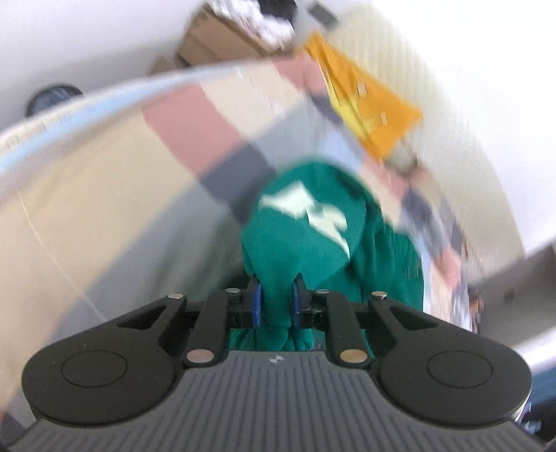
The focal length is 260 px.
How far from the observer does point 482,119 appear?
101.2cm

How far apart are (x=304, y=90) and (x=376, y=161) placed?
420 mm

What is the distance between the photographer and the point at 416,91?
3.386ft

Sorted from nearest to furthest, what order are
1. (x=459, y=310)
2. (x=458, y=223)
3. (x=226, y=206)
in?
(x=226, y=206) → (x=459, y=310) → (x=458, y=223)

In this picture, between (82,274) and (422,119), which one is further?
(422,119)

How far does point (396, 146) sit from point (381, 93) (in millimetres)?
297

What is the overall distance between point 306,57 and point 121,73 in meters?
0.80

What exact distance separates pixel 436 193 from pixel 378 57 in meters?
0.72

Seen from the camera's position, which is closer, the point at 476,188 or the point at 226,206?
the point at 226,206

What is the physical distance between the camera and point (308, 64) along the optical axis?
0.88 metres

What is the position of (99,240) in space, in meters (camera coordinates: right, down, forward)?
(-0.211, 0.025, 0.250)

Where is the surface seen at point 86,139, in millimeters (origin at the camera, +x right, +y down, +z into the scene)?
(-277, -113, 284)

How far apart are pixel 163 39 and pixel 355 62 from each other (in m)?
0.90

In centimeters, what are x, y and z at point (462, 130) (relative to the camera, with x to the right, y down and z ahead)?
(91.6, -44.5, 104.0)

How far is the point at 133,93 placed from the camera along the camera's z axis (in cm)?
39.9

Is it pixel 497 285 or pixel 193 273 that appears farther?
pixel 497 285

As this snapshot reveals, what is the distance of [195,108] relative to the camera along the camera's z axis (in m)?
0.47

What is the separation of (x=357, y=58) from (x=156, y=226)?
3.885 feet

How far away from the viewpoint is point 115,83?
871 millimetres

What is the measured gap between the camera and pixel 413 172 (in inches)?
46.32

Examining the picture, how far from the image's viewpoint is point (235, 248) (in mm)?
381

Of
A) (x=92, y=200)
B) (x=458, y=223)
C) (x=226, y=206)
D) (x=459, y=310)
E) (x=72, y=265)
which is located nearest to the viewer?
(x=72, y=265)

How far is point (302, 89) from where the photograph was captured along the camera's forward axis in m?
0.87
